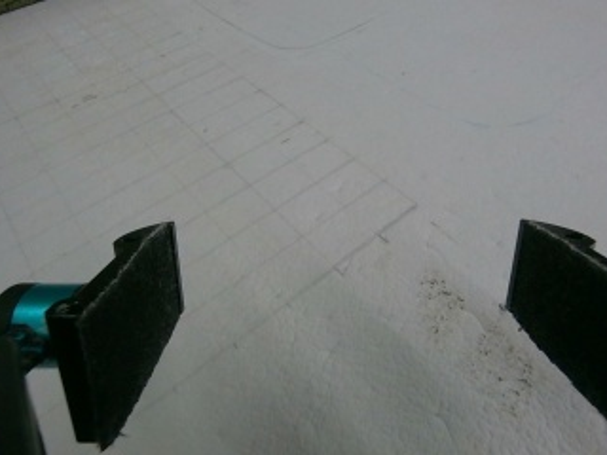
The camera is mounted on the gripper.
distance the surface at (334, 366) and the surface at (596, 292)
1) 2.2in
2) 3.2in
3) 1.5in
2
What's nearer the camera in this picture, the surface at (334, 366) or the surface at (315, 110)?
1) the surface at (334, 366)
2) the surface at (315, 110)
1
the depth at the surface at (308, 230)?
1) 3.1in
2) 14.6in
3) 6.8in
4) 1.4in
3
